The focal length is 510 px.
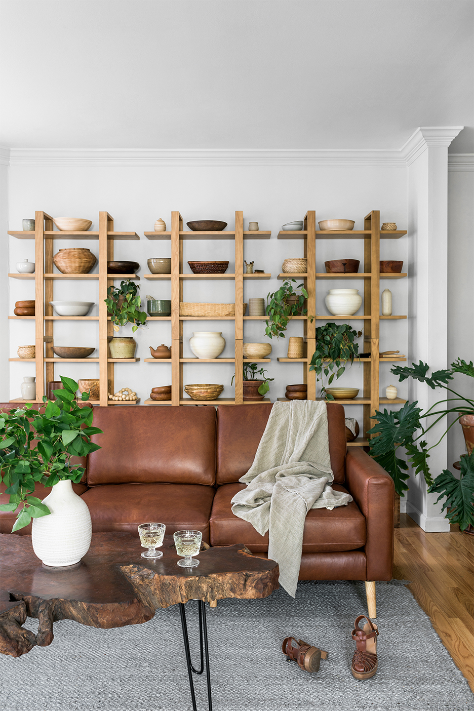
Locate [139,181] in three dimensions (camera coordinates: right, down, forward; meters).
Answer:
(-0.80, -1.44, 4.23)

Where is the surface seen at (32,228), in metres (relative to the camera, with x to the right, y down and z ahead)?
(-1.61, -1.00, 4.02)

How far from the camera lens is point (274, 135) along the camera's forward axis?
12.7 ft

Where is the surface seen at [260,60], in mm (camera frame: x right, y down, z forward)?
(129, -1617, 2807)

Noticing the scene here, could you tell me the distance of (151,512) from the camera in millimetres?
2502

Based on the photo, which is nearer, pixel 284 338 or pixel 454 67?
pixel 454 67

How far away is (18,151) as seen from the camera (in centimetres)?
418

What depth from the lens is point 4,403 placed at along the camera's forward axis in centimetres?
330

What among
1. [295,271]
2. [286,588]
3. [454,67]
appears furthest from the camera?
[295,271]

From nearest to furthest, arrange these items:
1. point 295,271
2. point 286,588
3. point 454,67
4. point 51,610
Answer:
point 51,610, point 286,588, point 454,67, point 295,271

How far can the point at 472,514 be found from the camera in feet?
9.70

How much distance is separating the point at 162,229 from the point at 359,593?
9.38ft

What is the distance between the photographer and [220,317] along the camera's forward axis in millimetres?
3971

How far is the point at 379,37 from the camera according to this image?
102 inches

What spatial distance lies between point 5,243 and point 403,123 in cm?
322

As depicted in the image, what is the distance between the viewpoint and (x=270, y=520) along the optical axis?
2.41 metres

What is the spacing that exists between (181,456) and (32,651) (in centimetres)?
122

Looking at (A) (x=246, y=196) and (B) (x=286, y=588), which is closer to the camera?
(B) (x=286, y=588)

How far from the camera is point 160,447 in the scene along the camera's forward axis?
3057 millimetres

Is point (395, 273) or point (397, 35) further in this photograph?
point (395, 273)

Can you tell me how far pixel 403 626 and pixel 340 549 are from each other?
416mm

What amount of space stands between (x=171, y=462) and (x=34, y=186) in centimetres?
269

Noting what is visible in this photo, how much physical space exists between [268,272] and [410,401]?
1549 mm
